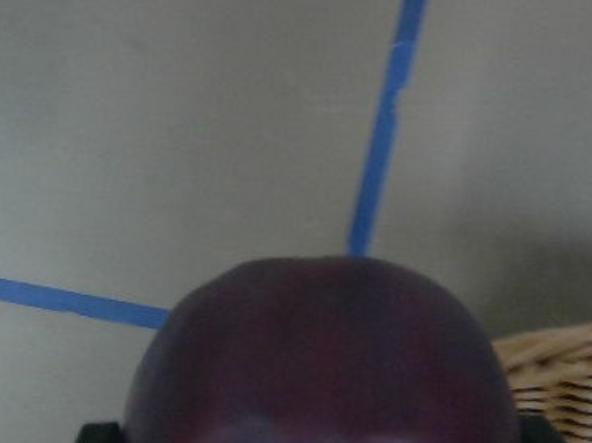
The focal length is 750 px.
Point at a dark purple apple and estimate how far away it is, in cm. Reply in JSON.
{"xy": [321, 413], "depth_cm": 13.2}
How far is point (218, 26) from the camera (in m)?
0.307
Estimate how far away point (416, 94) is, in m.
0.311
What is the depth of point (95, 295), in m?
0.323
